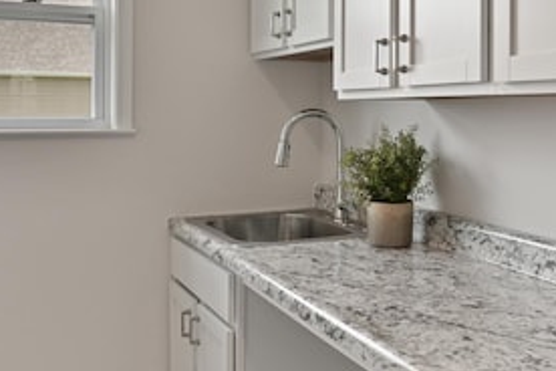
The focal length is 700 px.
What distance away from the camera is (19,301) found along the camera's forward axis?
2.54m

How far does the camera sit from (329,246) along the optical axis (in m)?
2.07

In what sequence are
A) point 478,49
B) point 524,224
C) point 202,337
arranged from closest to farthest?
point 478,49 → point 524,224 → point 202,337

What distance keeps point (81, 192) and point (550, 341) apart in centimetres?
176

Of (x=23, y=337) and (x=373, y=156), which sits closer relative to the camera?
(x=373, y=156)

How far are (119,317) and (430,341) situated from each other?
1.62m

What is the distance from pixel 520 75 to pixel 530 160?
50 cm

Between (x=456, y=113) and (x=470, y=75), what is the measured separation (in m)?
0.60

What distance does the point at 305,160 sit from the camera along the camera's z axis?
2847mm

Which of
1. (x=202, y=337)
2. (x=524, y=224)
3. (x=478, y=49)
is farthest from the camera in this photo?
(x=202, y=337)

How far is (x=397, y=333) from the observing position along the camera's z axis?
1.32 m

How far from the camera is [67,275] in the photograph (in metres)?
2.58

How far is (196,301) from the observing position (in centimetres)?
235

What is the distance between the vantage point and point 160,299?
2.69 m

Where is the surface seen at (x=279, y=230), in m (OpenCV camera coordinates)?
(0.01, 0.16, 2.70)

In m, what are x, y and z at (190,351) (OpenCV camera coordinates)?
(-0.28, 0.53, 2.43)

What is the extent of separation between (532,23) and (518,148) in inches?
23.0

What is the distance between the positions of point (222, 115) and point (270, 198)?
0.38 meters

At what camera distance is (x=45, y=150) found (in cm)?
250

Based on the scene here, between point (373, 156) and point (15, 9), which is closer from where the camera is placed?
point (373, 156)

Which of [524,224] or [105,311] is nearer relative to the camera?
[524,224]

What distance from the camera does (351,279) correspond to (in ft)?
5.60

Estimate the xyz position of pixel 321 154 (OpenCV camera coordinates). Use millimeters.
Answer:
(181, -132, 2869)
